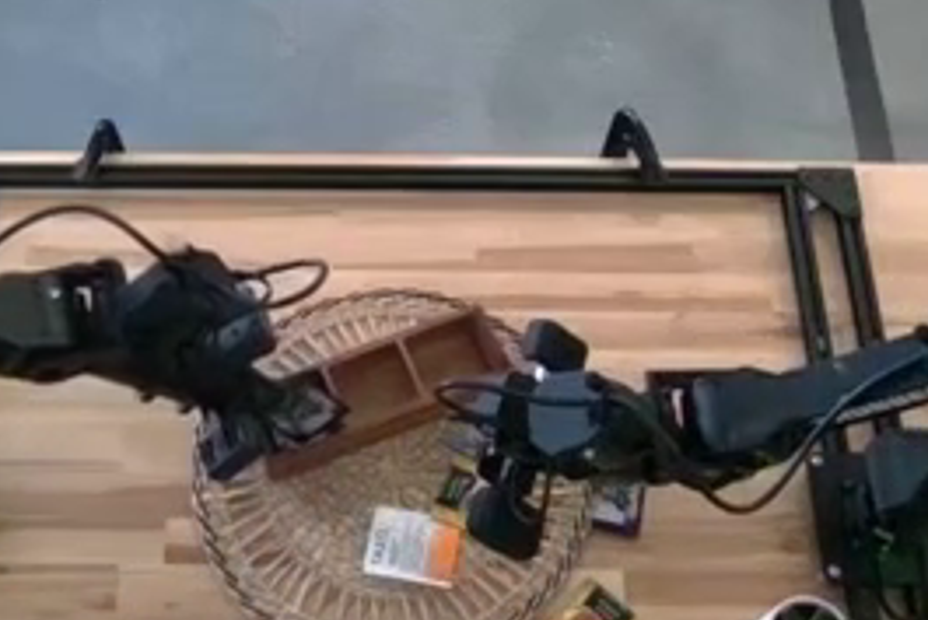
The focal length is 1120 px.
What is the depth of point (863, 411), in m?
0.735
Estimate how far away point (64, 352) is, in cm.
79.1
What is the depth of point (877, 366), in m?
0.725
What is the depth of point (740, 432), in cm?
77.3
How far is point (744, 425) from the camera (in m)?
0.773
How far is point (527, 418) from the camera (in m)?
0.848
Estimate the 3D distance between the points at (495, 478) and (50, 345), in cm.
36.1
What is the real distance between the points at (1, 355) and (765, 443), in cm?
53.0
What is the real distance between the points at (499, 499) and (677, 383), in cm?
16.3
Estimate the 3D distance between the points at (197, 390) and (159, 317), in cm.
10.8
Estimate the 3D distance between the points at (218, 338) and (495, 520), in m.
0.259
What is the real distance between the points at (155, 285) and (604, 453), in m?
0.337
